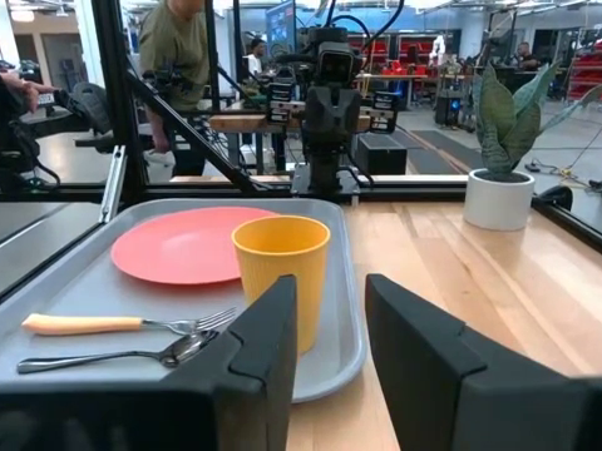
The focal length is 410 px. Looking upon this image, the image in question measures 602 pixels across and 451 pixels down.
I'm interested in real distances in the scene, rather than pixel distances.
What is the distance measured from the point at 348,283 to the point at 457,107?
5400 millimetres

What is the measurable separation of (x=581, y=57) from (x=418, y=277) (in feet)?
17.367

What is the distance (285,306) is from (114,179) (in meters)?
0.688

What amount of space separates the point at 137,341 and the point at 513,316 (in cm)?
36.7

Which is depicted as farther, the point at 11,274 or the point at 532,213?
the point at 532,213

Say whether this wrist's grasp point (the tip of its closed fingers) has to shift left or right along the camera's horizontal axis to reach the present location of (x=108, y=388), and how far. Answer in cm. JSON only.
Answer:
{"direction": "left", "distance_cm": 2.6}

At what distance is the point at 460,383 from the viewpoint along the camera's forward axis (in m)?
0.060

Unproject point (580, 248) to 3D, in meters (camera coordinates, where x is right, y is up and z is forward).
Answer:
(0.375, -0.031, 0.544)

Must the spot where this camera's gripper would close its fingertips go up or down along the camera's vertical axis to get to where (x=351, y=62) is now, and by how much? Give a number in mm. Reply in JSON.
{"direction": "up", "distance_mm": 241}

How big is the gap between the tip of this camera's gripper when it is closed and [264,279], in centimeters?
21.2

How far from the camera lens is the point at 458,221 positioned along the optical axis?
649 millimetres

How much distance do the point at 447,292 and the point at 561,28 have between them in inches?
209.77

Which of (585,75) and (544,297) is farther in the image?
(585,75)

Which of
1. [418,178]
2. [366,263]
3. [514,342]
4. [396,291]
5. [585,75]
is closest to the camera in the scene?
[396,291]

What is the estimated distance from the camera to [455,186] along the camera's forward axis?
2.512 ft

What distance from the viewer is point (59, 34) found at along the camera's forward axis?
4334 millimetres

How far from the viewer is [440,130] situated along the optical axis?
5030 mm

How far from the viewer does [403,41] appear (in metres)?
5.044

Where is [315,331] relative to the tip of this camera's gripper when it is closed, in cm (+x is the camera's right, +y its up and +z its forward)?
(0.3, -7.7, 25.9)

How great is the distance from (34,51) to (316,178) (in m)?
4.872

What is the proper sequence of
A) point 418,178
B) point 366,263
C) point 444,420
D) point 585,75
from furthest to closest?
point 585,75
point 418,178
point 366,263
point 444,420

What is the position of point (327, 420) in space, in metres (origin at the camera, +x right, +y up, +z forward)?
(0.019, -0.141, 0.295)

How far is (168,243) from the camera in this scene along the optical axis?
572 millimetres

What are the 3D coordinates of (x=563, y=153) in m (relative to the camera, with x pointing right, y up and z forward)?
(2.805, 0.770, 4.332)

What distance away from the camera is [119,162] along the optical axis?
27.66 inches

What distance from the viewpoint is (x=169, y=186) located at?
79.9cm

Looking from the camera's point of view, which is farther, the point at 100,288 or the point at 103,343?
the point at 100,288
